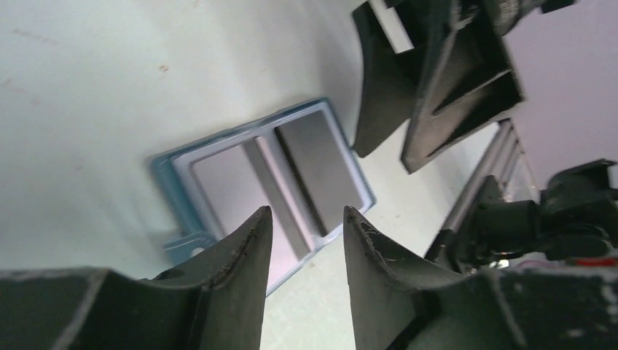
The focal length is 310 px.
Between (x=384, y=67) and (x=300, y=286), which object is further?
(x=384, y=67)

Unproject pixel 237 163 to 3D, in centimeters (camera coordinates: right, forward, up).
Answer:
(-4.5, 19.2, 0.8)

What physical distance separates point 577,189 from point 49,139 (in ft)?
1.45

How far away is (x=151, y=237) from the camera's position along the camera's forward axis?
0.16 m

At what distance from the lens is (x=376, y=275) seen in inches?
2.84

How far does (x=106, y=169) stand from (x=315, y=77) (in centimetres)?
17.8

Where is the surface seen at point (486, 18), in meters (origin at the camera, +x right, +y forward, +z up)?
(0.097, 0.171, 0.087)

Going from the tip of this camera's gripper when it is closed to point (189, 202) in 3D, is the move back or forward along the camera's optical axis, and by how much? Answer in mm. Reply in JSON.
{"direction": "forward", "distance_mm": 23}

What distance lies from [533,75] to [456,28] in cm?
51.6

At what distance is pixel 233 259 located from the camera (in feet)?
0.28

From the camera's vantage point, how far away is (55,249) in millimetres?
137

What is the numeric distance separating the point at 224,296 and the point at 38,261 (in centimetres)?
12.0

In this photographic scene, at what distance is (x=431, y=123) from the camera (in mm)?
190

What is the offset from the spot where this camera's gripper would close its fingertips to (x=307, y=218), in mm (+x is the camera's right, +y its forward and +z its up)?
(0, 69, -12)

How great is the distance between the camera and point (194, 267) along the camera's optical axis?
78 mm

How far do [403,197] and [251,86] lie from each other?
0.19 meters

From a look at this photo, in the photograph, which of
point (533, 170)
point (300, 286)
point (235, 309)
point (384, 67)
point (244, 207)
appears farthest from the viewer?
point (533, 170)

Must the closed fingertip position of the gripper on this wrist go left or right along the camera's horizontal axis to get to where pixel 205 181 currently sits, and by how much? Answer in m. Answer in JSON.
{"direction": "left", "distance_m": 0.058}

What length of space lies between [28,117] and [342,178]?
18.9 centimetres

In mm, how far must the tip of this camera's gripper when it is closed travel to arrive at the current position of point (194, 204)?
67

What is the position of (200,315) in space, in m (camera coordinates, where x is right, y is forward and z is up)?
(-0.018, 0.052, -0.023)

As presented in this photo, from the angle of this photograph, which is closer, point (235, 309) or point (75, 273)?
point (75, 273)

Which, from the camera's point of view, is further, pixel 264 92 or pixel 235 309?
pixel 264 92

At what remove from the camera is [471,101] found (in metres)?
0.20

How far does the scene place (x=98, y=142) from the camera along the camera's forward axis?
0.16 meters

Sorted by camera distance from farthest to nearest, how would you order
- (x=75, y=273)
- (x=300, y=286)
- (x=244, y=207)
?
(x=300, y=286) > (x=244, y=207) > (x=75, y=273)

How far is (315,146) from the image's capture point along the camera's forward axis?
0.24 metres
